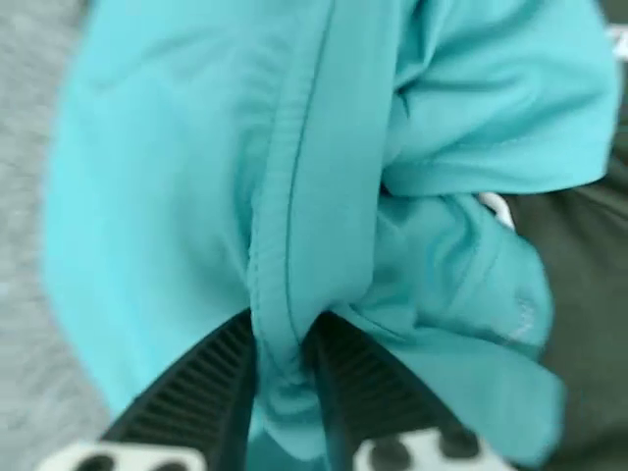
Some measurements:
- Is the surface at <139, 57> less than 10 centimeters from the camera? True or false?
- False
- How far away from the viewer does the surface at <6, 81> sit? Use centimeters. Tell me briefly.
- Around 18.4 centimeters.
- Is it the case that the surface at <453, 262> is closer to the camera than the surface at <284, 346>? True or false?
- False
